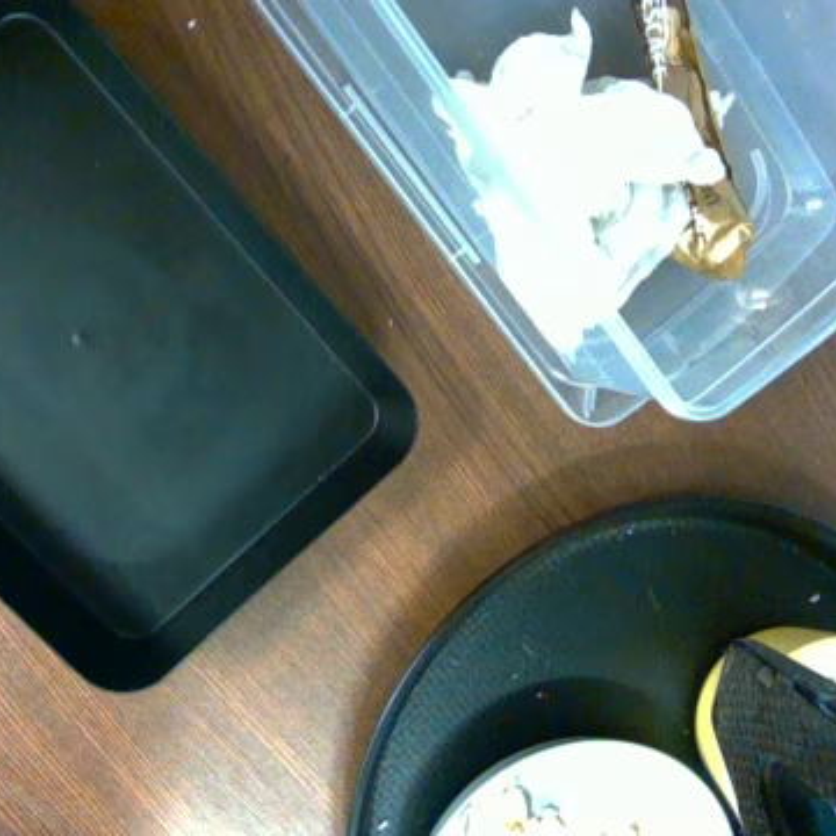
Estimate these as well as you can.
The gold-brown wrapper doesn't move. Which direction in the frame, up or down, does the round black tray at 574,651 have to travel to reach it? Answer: Up.
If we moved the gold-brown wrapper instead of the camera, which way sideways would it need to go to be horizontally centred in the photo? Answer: Left.
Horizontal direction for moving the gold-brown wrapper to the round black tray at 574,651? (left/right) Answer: Left.
